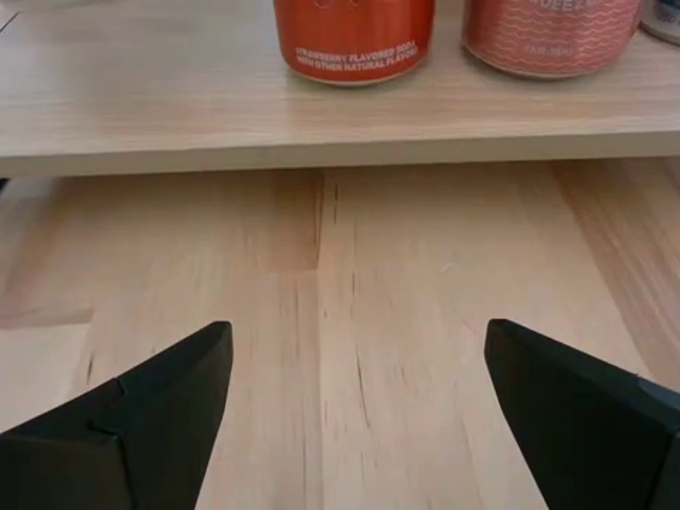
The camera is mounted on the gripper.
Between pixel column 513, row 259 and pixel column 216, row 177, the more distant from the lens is pixel column 216, row 177.
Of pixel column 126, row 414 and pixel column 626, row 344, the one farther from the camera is pixel column 626, row 344.
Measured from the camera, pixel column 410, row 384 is 6.1 inches away.
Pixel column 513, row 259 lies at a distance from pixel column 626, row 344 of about 1.9 inches.
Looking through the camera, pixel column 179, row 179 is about 9.0 inches away.
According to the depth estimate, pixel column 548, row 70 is 7.1 inches from the camera.
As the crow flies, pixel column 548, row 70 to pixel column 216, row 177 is 6.0 inches.
